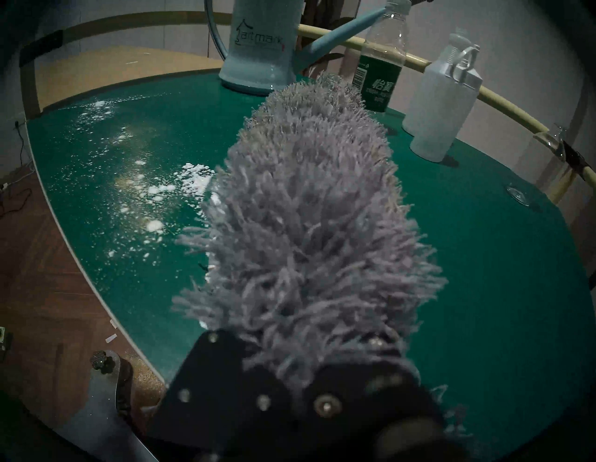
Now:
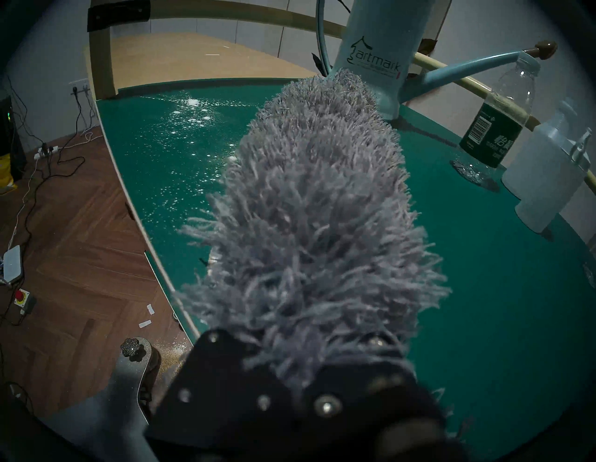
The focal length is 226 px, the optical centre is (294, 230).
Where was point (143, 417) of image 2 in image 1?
[126, 425]
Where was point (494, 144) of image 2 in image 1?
[373, 89]
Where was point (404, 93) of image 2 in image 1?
[296, 64]
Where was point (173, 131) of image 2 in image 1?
[79, 127]
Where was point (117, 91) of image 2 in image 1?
[42, 109]
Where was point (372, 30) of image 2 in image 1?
[251, 12]
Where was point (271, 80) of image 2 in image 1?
[177, 73]
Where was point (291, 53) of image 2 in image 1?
hidden
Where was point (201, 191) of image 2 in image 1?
[92, 162]
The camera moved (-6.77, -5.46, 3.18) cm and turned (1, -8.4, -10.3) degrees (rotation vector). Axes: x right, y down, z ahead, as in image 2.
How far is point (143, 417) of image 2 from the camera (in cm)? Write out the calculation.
Match in image 1: (126, 425)
Lens distortion: too large to triangulate
Depth by eye ≈ 48.7 cm
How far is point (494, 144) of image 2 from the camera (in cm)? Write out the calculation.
Match in image 1: (373, 89)
Lens distortion: too large to triangulate
Depth by eye ≈ 24.1 cm
